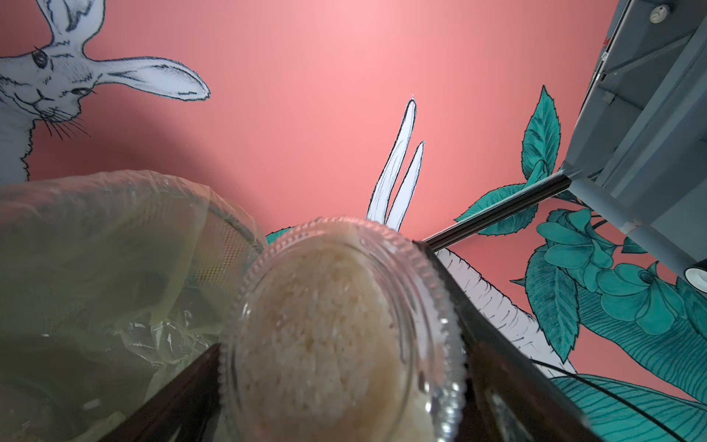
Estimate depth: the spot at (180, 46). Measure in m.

It's 0.285 m away.

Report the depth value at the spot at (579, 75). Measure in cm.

I'd estimate 51.0 cm.

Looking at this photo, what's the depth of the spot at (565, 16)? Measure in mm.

422 mm from the camera.

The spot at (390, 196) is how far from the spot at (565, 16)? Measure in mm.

That's roughly 421 mm.

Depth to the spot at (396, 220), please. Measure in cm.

I'd estimate 64.7 cm.

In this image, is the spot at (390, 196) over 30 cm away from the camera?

Yes.

